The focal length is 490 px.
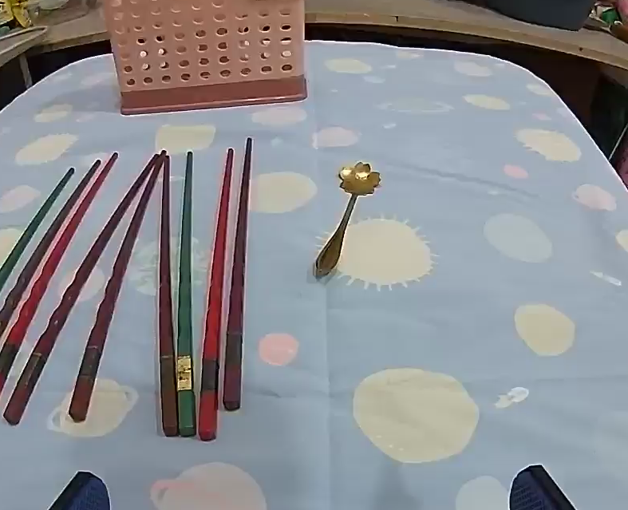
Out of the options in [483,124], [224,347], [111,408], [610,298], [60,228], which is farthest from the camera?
[483,124]

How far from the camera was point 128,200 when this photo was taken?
33.0 cm

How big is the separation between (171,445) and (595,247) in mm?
290

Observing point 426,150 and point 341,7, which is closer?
point 426,150

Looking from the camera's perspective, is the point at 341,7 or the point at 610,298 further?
the point at 341,7

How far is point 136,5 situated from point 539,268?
39.5 cm

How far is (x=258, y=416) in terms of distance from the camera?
0.669ft

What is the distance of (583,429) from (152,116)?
42.9 cm

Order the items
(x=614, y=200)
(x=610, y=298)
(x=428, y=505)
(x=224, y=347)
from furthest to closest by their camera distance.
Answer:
(x=614, y=200) > (x=610, y=298) > (x=224, y=347) > (x=428, y=505)

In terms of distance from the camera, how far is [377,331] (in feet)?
0.791

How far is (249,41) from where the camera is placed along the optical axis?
0.426m

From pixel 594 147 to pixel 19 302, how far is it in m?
0.494

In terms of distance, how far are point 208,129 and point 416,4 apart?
52.3 centimetres

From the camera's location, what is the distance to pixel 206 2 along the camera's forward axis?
0.394 m

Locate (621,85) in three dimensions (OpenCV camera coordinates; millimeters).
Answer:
(565, -342, 761)

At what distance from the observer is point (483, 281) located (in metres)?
0.270

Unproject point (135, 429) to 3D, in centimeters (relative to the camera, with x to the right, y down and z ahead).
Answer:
(-7.9, 7.5, 19.8)

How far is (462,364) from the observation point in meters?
0.225

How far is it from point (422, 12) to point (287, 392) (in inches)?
26.49

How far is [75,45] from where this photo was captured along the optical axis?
0.711 metres

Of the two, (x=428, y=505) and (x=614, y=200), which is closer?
(x=428, y=505)

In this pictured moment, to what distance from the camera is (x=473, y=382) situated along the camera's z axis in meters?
0.217

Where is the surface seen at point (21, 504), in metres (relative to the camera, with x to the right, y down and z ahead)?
(-0.127, 0.102, 0.166)
